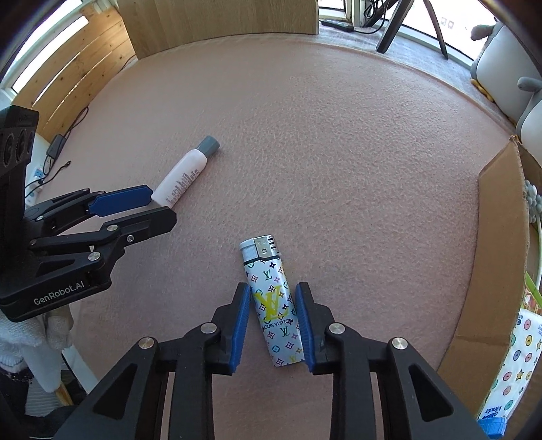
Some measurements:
Prompt: To bring the patterned lighter to the bottle, is the motion to the right or to the left in the image?
A: left
B: right
Response: A

Prompt: Does the patterned lighter come in narrower than 1.2 cm?
A: Yes
B: No
Response: B

